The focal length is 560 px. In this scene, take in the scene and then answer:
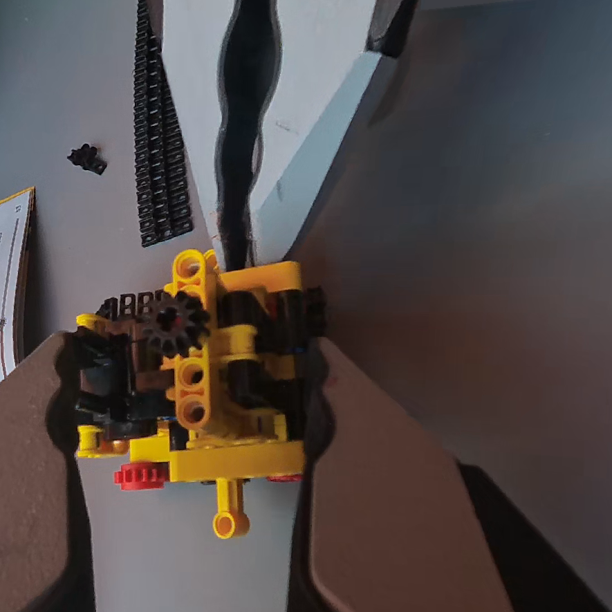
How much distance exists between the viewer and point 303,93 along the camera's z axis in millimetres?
142

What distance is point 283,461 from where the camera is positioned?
0.130 metres

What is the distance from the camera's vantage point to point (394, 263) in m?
0.190

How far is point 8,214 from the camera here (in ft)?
0.773

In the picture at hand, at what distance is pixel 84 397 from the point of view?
0.402 ft

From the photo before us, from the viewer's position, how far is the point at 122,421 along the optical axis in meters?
0.131

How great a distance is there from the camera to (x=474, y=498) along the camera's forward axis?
0.289 feet

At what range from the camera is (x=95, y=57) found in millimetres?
262
